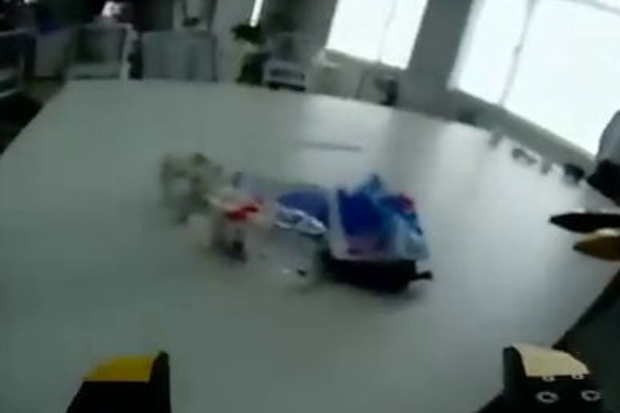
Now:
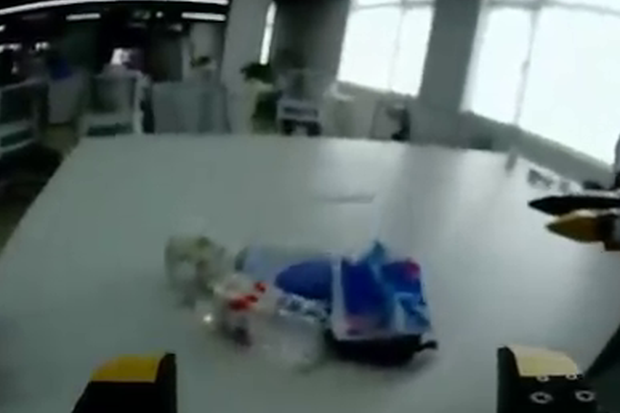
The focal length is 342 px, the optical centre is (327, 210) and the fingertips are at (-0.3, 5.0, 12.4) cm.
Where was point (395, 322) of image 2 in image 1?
[394, 242]
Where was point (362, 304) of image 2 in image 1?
[360, 228]
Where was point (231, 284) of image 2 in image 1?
[228, 197]
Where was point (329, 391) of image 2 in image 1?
[324, 312]
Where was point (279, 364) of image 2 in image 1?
[275, 280]
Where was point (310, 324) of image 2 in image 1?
[308, 240]
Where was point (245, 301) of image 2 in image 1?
[243, 212]
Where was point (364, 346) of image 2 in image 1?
[362, 267]
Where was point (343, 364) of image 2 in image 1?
[339, 286]
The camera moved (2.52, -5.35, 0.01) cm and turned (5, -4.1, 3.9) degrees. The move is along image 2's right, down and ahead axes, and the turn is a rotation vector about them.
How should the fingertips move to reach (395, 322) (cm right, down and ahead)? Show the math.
Same point in image 1: (394, 242)
Lens distortion: too large to triangulate
Estimated depth ≈ 31.5 cm
Right of the camera ≈ 6.6 cm
Down from the camera ≈ 10.9 cm
Offset = (right, down, depth) - fingertips = (6.6, 10.9, 31.5) - (-0.3, 5.0, 12.4) = (6.9, 5.9, 19.1) cm
Would the fingertips close on that exact spot? no
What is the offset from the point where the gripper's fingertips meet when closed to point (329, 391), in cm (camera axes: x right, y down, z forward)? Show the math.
Same point in image 1: (324, 312)
Lens distortion: too large to triangulate
Estimated depth ≈ 28.8 cm
Right of the camera ≈ 0.1 cm
Down from the camera ≈ 16.9 cm
Offset = (right, down, depth) - fingertips = (0.1, 16.9, 28.8) - (-0.3, 5.0, 12.4) = (0.4, 11.9, 16.4) cm
Would the fingertips close on that exact spot? no
